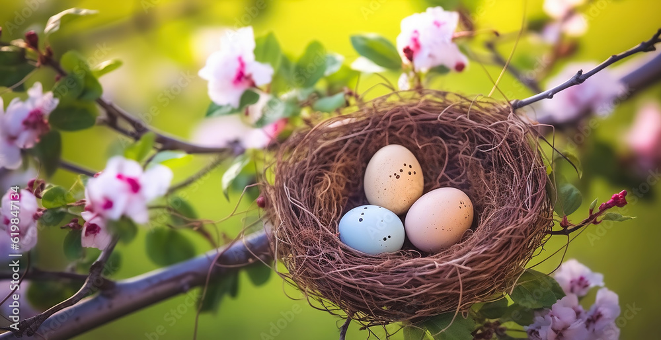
From the image, the width of the pale blue speckled egg @ column 371, row 230 is estimated at 0.019 metres.
The width of the speckled beige egg @ column 439, row 219 is 0.023 metres.
